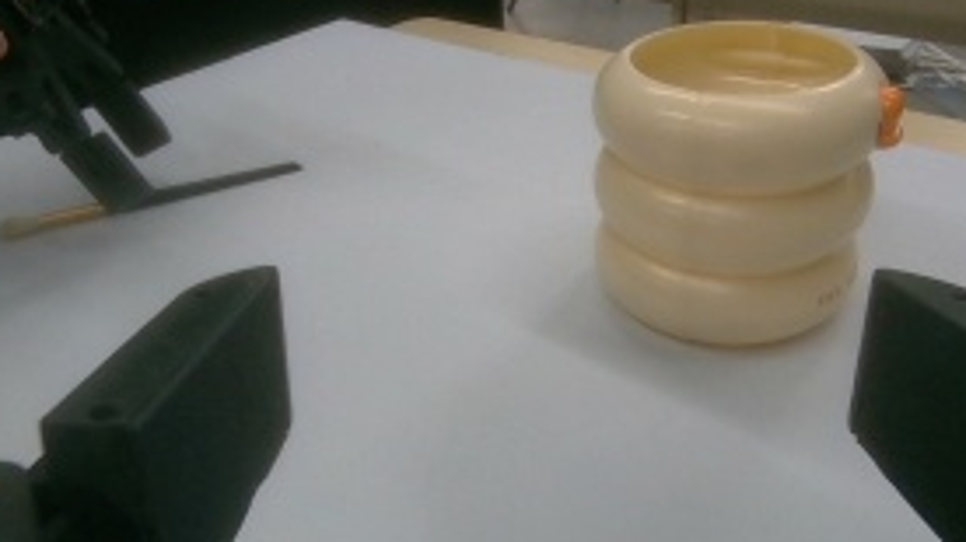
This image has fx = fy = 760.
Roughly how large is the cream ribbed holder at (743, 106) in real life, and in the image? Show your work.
True span ≈ 12.8 cm
Edge pixels: (749, 22), (749, 344)
Span in the image = 344 − 22 = 322 px
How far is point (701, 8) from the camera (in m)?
1.533
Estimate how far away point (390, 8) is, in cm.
108.8
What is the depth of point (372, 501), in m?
0.242
